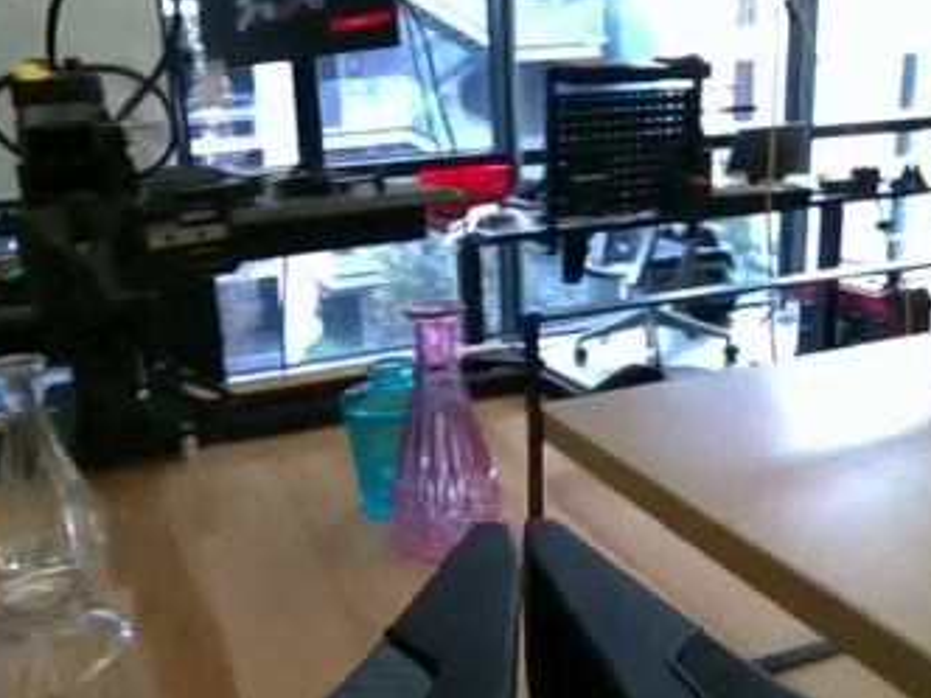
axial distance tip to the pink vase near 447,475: 384 millimeters.
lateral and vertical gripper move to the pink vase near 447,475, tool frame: Left by 1 millimeter; down by 169 millimeters.
